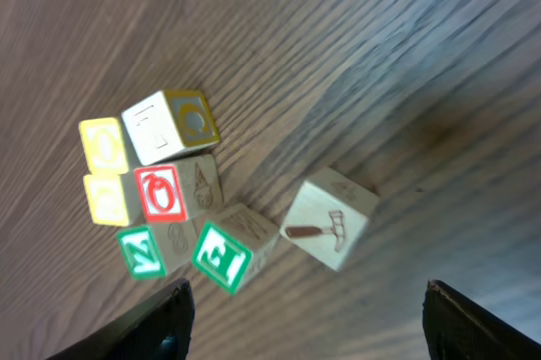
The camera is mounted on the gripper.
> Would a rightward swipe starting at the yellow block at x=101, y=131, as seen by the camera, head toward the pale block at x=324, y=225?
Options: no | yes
yes
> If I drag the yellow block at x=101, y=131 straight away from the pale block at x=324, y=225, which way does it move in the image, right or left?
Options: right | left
left
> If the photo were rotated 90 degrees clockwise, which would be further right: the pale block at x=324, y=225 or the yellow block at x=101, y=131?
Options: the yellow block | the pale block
the yellow block
